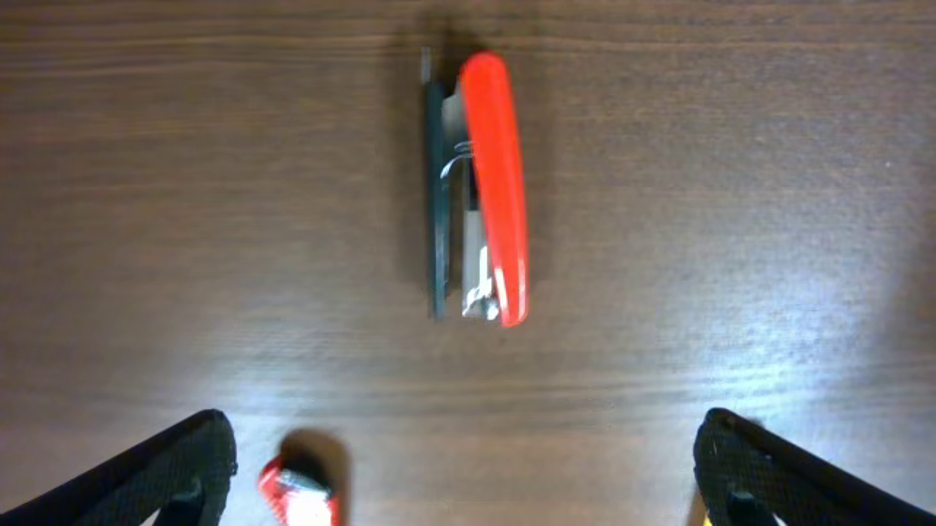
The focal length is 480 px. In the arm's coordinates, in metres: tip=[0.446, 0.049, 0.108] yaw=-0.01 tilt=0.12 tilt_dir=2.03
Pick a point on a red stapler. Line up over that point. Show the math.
Red stapler: pixel (473, 140)
Spot straight below the gripper: (481, 262)
Gap right in the picture ≈ -0.003 m
Gap up in the picture ≈ 0.048 m
Picture right, in the arm's axes = (cos(yaw), sin(yaw)) = (cos(-0.01), sin(-0.01)) = (1.000, -0.010)
Picture up, in the arm's axes = (-sin(yaw), cos(yaw)) = (0.010, 1.000)
Move = gap right · picture right + gap up · picture up = -0.003 · (1.000, -0.010) + 0.048 · (0.010, 1.000) = (-0.003, 0.048) m
New position = tip + move = (0.446, 0.049) + (-0.003, 0.048) = (0.443, 0.097) m
Distance to move = √((-0.003)² + 0.048²) = 0.048 m
Lined up to begin with (within 0.02 m)? 0.048 ≥ 0.02, so no
